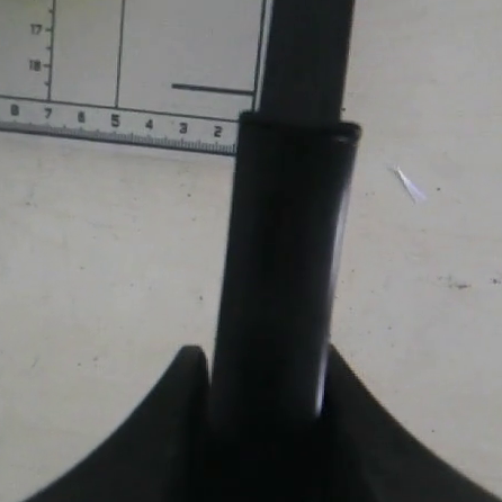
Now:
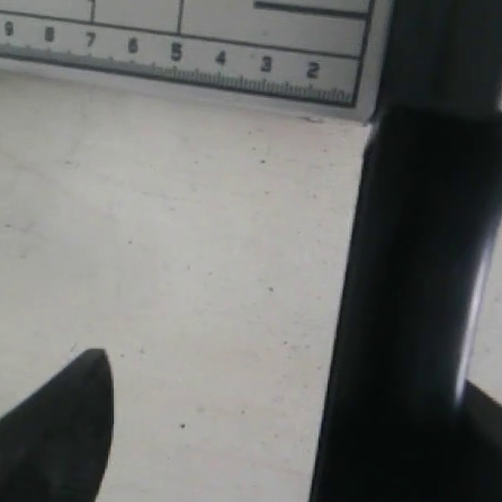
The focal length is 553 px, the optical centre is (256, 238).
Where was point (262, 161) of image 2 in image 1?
[188, 196]
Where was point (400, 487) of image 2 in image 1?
moved
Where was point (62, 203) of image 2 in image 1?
[22, 238]
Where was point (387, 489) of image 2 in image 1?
moved
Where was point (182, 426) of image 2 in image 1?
hidden
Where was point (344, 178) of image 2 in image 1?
hidden
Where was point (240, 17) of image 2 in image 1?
[162, 95]
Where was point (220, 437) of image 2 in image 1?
hidden
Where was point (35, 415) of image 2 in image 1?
on the gripper
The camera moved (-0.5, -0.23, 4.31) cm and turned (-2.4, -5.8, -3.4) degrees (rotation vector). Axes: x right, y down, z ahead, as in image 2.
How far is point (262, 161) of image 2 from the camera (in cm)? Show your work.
Same point in image 1: (188, 196)
Lens distortion: small
With the camera's turn undone = (188, 196) rotated by (2.4, 5.8, 3.4) degrees = (247, 171)
Shift in x = 247 - 262 = -15 px
Pixels from centre = 247 - 256 = -9 px
Depth = (focal length · move right - pixels from centre · move ahead) / shift = (553 · (-0.5) - (-9) · 4.31) / (-15) = (-276.5 - (-38.79)) / (-15) = -237.71 / (-15) = 15.8 cm
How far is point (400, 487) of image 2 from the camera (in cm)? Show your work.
Same point in image 1: it moved, so can't triangulate
Estimated depth ≈ 8.2 cm
